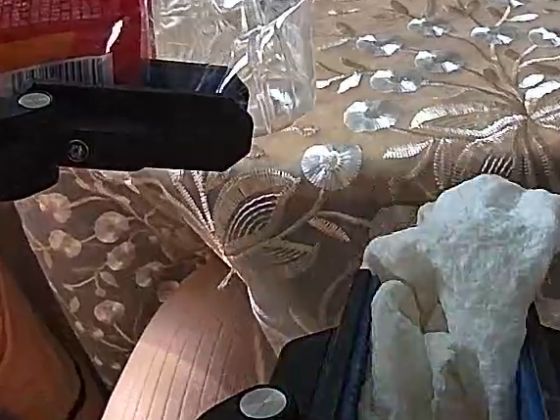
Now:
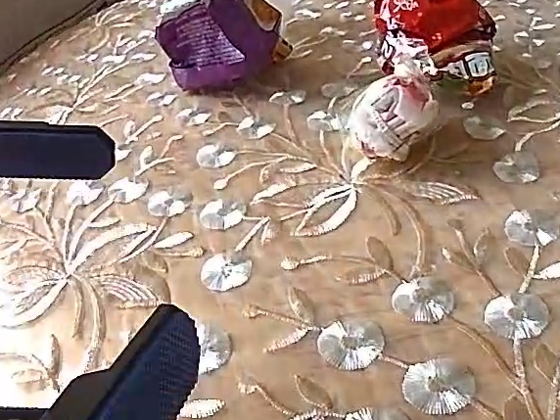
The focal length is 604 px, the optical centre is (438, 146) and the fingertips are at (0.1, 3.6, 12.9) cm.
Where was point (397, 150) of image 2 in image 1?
out of view
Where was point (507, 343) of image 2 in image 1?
[486, 45]
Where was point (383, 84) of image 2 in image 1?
out of view
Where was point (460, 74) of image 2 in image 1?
out of view
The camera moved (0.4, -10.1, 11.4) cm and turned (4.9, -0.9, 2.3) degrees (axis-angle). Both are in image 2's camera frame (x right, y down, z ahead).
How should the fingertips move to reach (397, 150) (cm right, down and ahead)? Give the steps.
In image 1: out of view, so can't triangulate
Estimated depth ≈ 29.9 cm
Right of the camera = (x - centre x) · depth / focal length = (397 - 438) · 29.9 / 604 = -2.0 cm
Down from the camera = (y - centre y) · depth / focal length = (150 - 146) · 29.9 / 604 = 0.2 cm
From the fingertips = (right, down, depth) - fingertips = (-2.0, 0.2, 29.9) - (0.1, 3.6, 12.9) = (-2.1, -3.4, 17.0) cm
If I closed now, would that point be between the fingertips? no
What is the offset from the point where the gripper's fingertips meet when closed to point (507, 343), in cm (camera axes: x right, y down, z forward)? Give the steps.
In image 1: (486, 45)
Lens distortion: small
Corrected for the turn = (486, 45) rotated by (-4.9, 0.9, -2.3) degrees = (492, 95)
Parallax in y = 95 - 343 = -248 px
Pixels from centre = 95 - 146 = -51 px
Depth = (focal length · move down - pixels from centre · move ahead) / parallax = (604 · (-10.1) - (-51) · 11.4) / (-248) = (-6100.4 - (-581.4)) / (-248) = -5519 / (-248) = 22.3 cm
Right of the camera ≈ 2.7 cm
Down from the camera ≈ 7.6 cm
From the fingertips = (right, down, depth) - fingertips = (2.7, 7.6, 22.3) - (0.1, 3.6, 12.9) = (2.6, 4.0, 9.4) cm
If I closed now, would that point be between the fingertips? no
